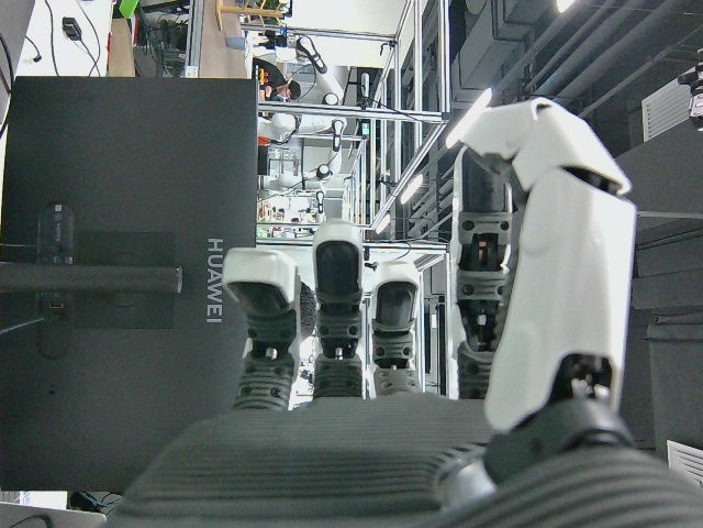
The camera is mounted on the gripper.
point (84, 39) farther than point (56, 160) by	17.3 inches.
point (503, 398) range from camera	3.7 inches.
depth offset point (201, 146) relative to point (397, 435)	20.5 inches.
straight-line distance point (397, 435) to point (56, 160)	26.0 inches.
point (18, 94) range from camera	25.4 inches.
range to point (146, 178)	25.3 inches.
direct distance point (503, 398)–point (18, 94)	29.8 inches.
